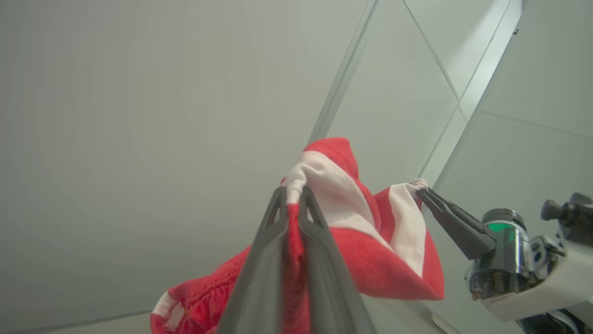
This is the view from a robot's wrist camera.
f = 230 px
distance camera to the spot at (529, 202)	70 cm
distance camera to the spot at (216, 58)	38 cm
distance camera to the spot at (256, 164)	51 cm
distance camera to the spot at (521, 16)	80 cm
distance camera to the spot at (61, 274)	37 cm
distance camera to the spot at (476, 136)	84 cm
